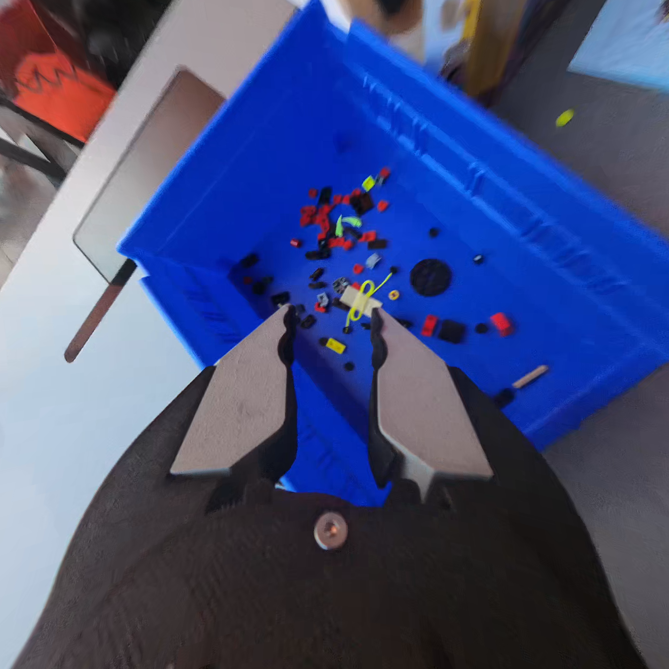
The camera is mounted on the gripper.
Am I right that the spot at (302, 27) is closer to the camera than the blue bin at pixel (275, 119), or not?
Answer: yes
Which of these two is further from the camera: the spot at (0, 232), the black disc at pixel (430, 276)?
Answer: the spot at (0, 232)
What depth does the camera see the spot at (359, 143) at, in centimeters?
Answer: about 25.6 cm
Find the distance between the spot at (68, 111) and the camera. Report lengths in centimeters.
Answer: about 122.6 cm
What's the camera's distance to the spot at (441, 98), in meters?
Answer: about 0.148 m
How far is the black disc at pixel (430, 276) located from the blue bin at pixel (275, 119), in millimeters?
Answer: about 169 mm
